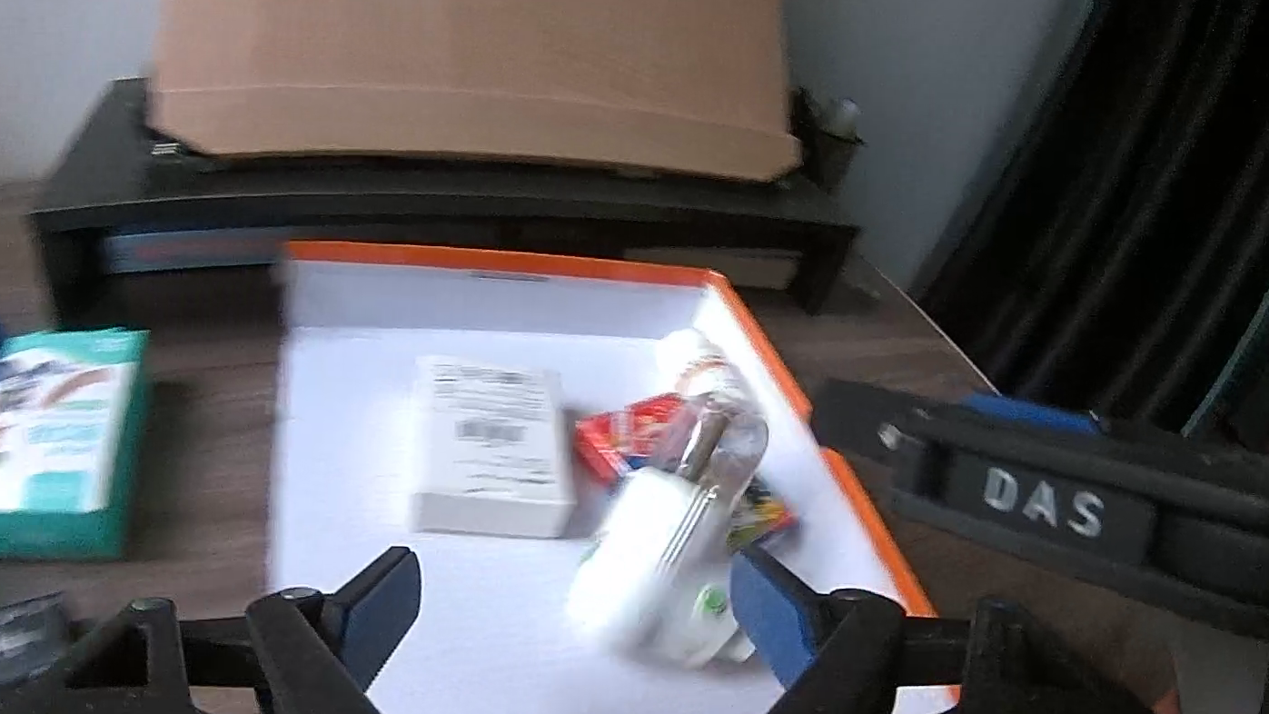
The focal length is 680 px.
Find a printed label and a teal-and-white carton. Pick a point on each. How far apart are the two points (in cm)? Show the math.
Printed label: at (490, 457), depth: about 25.5 cm
Teal-and-white carton: at (50, 443), depth: about 19.5 cm
Difference across the image: about 16.3 cm
Depth difference = 25.5 - 19.5 = 6.0 cm
Total distance = sqrt(difference across the image^2 + depth difference^2) = sqrt(16.3^2 + 6.0^2) = 17.4 cm
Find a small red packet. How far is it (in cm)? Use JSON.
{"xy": [627, 434], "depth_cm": 29.3}
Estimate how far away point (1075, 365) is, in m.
0.658
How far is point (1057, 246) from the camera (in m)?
0.660
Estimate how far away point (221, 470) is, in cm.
24.9
